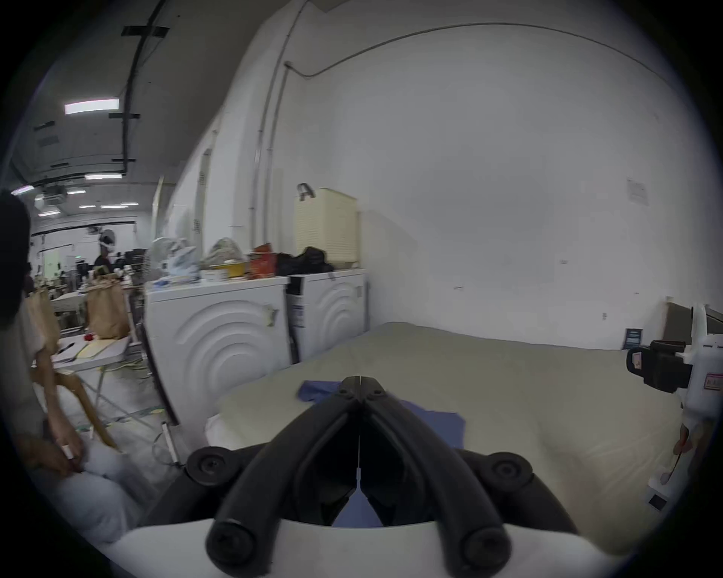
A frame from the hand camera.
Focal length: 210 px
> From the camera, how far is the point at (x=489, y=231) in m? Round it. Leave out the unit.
1.07
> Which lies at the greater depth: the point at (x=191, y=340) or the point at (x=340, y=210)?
point at (x=340, y=210)
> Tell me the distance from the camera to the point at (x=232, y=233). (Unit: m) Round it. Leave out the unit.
1.43
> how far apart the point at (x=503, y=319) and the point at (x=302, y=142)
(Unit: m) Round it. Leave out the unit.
2.25
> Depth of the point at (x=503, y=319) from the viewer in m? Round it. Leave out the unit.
1.07
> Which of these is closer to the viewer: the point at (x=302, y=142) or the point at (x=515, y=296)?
point at (x=515, y=296)
